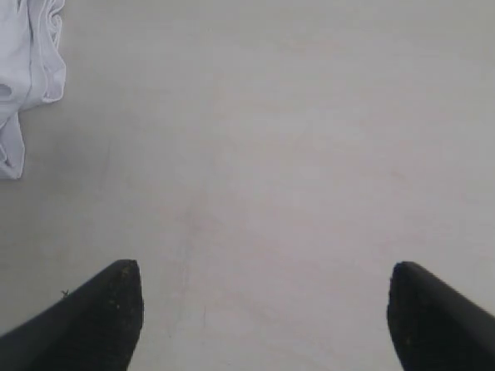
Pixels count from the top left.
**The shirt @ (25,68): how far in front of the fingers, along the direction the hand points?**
27.7 cm

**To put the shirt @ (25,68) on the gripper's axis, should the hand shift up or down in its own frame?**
up

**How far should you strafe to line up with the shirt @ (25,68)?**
left: 20.8 cm

